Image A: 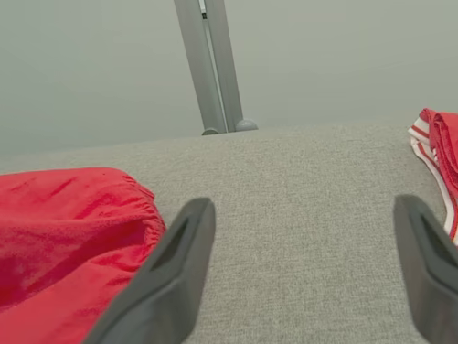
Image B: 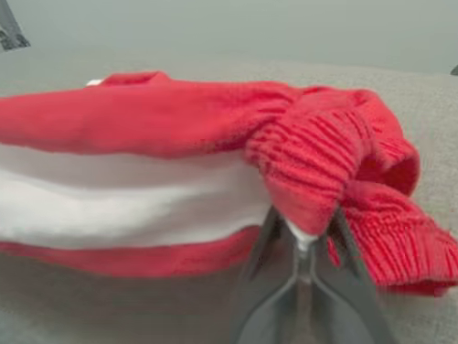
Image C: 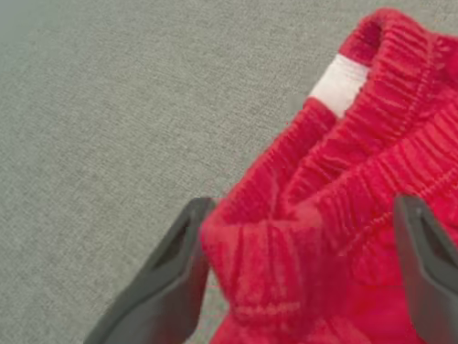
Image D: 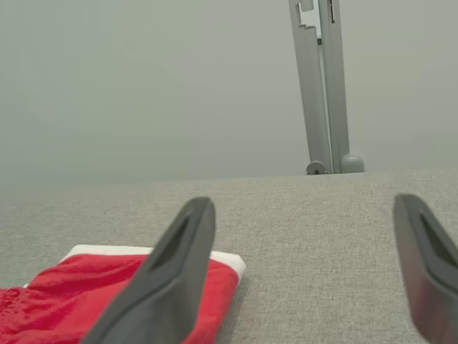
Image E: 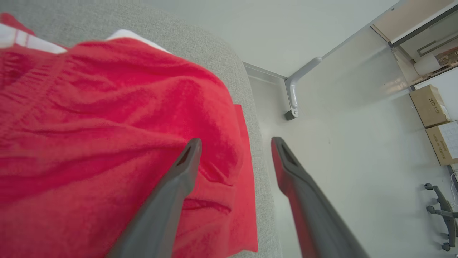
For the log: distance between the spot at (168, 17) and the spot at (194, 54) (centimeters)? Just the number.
6.2
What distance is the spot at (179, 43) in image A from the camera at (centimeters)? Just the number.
68.0
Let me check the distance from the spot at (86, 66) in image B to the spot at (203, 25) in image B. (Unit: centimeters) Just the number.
33.9
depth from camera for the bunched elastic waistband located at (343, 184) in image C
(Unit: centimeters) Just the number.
11.7
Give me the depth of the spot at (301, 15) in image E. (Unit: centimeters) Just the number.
47.0
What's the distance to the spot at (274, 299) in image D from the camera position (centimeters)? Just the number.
29.9
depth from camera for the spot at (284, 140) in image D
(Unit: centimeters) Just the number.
71.6
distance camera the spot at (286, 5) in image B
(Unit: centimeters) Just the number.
67.5
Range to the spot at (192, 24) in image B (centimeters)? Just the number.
77.9
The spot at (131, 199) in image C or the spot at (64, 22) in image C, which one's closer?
spot at (131, 199) in image C
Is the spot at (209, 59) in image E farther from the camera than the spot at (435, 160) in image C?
yes
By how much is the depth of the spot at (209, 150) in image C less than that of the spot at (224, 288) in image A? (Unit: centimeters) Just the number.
7.0
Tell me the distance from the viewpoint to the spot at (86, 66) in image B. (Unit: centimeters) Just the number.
47.5
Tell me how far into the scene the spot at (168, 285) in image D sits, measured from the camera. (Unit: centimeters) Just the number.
8.5
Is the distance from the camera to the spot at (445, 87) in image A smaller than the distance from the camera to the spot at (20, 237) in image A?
no
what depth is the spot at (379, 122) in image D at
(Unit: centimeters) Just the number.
65.4
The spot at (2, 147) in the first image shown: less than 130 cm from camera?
yes
